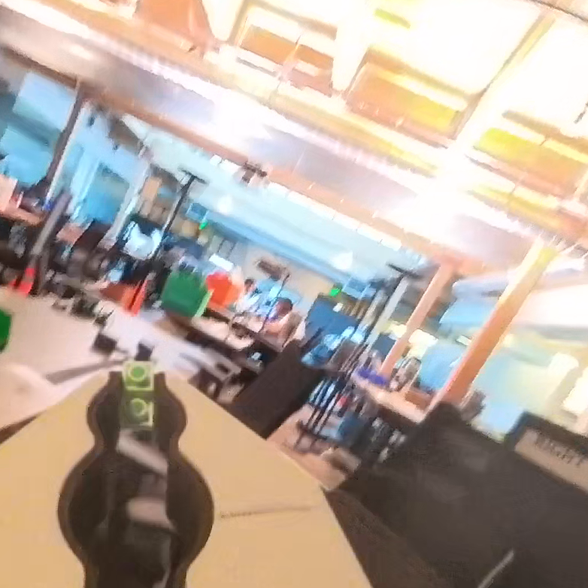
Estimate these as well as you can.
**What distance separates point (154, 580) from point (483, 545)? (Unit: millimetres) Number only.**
746

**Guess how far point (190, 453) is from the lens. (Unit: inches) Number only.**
3.9

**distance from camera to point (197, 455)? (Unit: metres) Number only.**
0.100

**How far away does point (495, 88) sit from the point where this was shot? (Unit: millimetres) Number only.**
5732

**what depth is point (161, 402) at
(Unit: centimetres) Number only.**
12.2

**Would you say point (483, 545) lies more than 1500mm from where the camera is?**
No.

